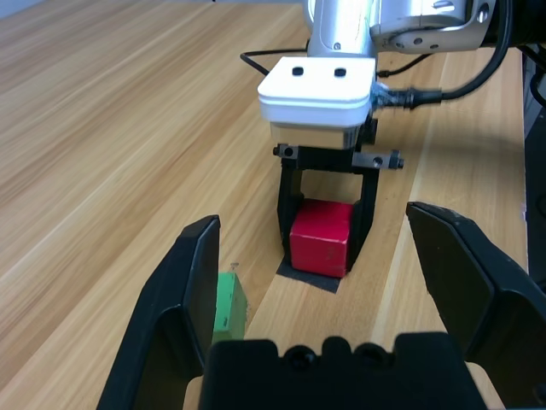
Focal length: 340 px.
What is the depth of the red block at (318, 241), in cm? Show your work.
True span ≈ 5.4 cm
Edges: (316, 272), (323, 201)
Span in pixels = sqrt((323 - 316)^2 + (272 - 201)^2) = 71 px
Depth = focal length * true span / span in pixels = 340 * 5.4 / 71 = 25.9 cm
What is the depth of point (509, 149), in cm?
32.6
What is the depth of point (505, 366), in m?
0.078
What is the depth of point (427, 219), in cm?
11.2
